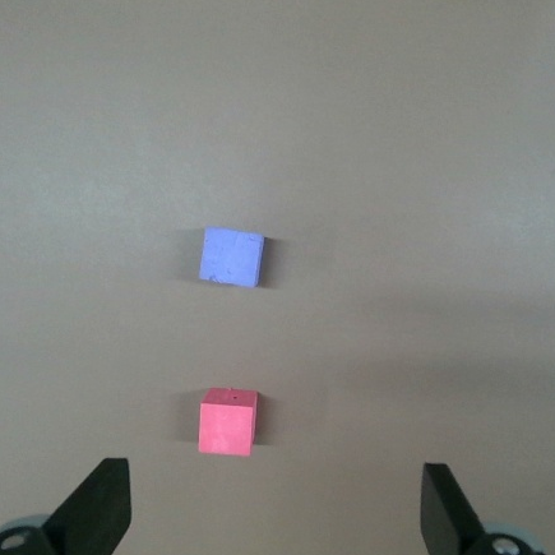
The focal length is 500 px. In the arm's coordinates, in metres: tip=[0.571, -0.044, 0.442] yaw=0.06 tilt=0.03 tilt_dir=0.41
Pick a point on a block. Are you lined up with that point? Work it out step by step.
Block: at (231, 253)
Going straight down, the gripper lands at: (290, 326)
Gap right in the picture ≈ -0.063 m
Gap up in the picture ≈ 0.090 m
Picture right, in the arm's axes = (cos(yaw), sin(yaw)) = (cos(0.06), sin(0.06)) = (0.998, 0.060)
Picture up, in the arm's axes = (-sin(yaw), cos(yaw)) = (-0.060, 0.998)
Move = gap right * picture right + gap up * picture up = -0.063 * (0.998, 0.060) + 0.090 * (-0.060, 0.998) = (-0.068, 0.086) m
New position = tip + move = (0.571, -0.044) + (-0.068, 0.086) = (0.503, 0.042) m
Distance to move = sqrt((-0.068)^2 + 0.086^2) = 0.110 m
Lined up (within 0.02 m)? 0.110 >= 0.02, so no
